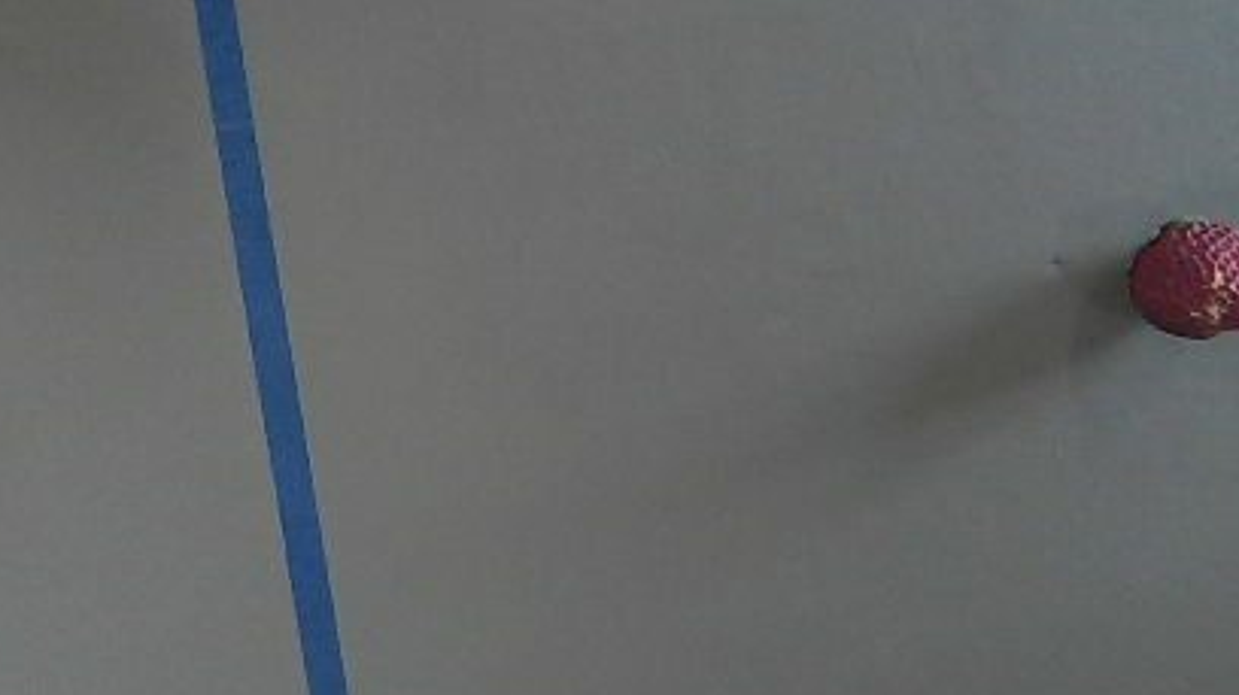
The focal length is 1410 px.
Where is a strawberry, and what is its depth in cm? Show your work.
Pixel: (1194, 274)
Edges: (1194, 223), (1194, 338)
Apparent span = 338 − 223 = 115 px
Actual span ≈ 2.9 cm
Distance = focal length × actual span / apparent span = 1410 × 2.9 / 115 = 35.6 cm
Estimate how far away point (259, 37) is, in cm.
35.0
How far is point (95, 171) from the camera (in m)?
0.350
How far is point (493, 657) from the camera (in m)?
0.370
